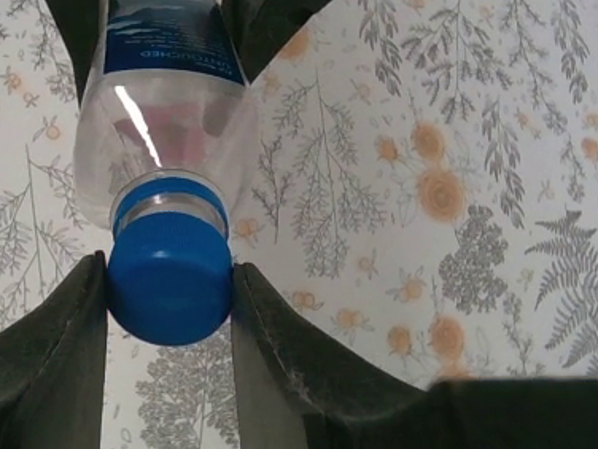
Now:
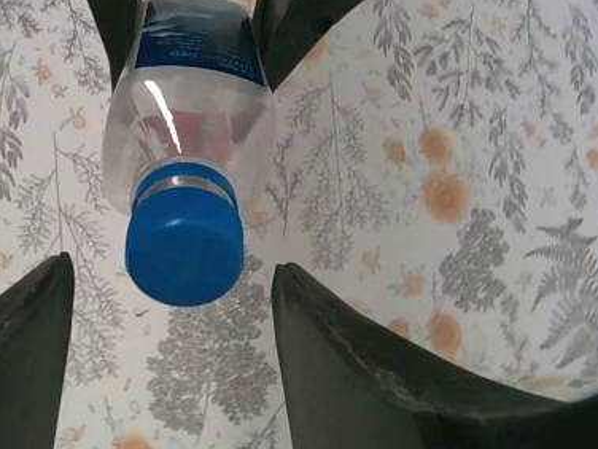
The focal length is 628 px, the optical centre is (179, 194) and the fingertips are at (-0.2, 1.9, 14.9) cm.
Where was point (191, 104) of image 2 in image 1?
[169, 110]
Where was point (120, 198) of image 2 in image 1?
[96, 210]
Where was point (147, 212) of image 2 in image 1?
[131, 237]
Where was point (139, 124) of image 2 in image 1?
[113, 136]
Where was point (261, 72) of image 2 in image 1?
[239, 67]
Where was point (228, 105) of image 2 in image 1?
[208, 108]
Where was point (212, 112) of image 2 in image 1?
[191, 117]
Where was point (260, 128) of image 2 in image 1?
[243, 129]
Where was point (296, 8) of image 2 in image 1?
[274, 0]
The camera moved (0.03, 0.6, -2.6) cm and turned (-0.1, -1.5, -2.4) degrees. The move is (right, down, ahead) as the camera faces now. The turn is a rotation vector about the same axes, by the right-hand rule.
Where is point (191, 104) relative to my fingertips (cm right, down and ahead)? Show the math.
Match in image 1: (169, 110)
Lens distortion: small
Without the rotation = (169, 110) rotated by (0.1, 1.5, 2.4) degrees = (189, 109)
Shift in y = 109 − 104 = 5 px, too small to triangulate
Estimated depth ≈ 18.5 cm
Right of the camera = (x − centre x) × depth ÷ focal length = (191 − 179) × 18.5 ÷ 628 = 0.4 cm
Down from the camera = (y − centre y) × depth ÷ focal length = (104 − 194) × 18.5 ÷ 628 = -2.7 cm
Offset = (right, down, depth) − fingertips = (0.4, -2.7, 18.5) − (-0.2, 1.9, 14.9) = (0.6, -4.6, 3.6) cm
Between the fingers? no
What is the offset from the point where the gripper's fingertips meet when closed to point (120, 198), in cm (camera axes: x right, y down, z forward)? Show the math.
Match in image 1: (96, 210)
Lens distortion: small
Without the rotation = (96, 210) rotated by (0.1, 1.5, 2.4) degrees = (112, 206)
Shift in x = 112 − 120 = -8 px, too small to triangulate
Estimated depth ≈ 20.4 cm
Right of the camera = (x − centre x) × depth ÷ focal length = (120 − 179) × 20.4 ÷ 628 = -1.9 cm
Down from the camera = (y − centre y) × depth ÷ focal length = (198 − 194) × 20.4 ÷ 628 = 0.1 cm
Offset = (right, down, depth) − fingertips = (-1.9, 0.1, 20.4) − (-0.2, 1.9, 14.9) = (-1.7, -1.8, 5.5) cm
Between the fingers? no
